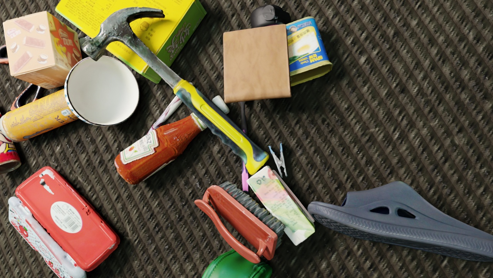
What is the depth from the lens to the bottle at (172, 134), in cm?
58.9
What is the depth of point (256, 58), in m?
0.525
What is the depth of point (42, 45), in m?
0.571
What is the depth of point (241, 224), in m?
0.507
